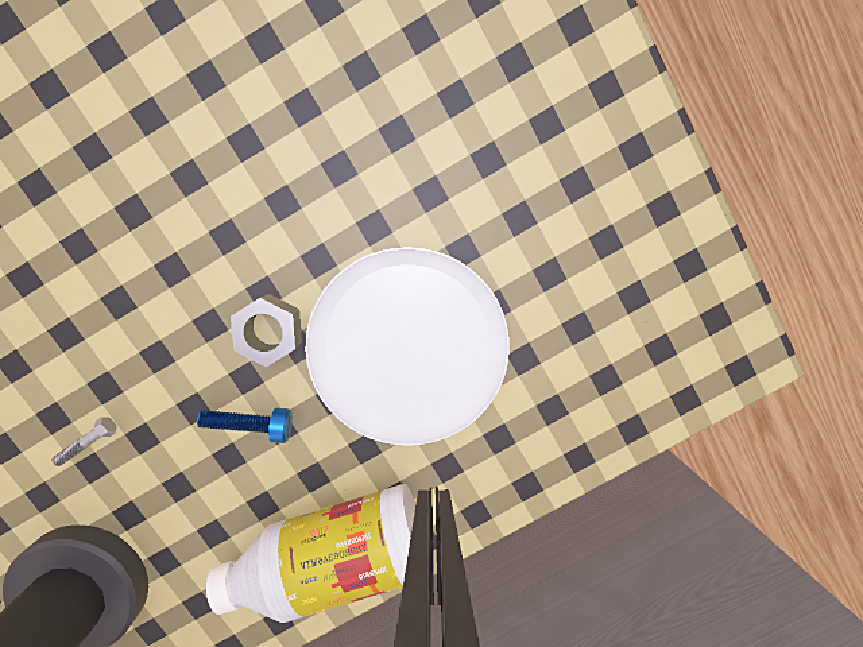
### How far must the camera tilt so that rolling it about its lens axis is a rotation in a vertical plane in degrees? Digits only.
79

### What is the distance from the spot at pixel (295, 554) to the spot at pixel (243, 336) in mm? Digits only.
138

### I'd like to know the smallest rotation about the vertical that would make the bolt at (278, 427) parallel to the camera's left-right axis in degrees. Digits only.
6

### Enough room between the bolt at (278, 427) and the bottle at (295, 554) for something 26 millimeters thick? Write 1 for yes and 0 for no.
1

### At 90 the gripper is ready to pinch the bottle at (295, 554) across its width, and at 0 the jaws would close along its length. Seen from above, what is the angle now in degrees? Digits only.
16

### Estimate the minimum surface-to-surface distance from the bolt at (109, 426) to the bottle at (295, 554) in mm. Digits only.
111

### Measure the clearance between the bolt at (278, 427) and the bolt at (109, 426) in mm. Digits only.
59

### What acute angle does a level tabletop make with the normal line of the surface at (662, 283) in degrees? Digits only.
90

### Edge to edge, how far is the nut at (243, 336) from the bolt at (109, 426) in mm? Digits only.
105

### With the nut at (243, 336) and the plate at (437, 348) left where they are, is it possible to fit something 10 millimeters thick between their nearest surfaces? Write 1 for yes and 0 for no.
0

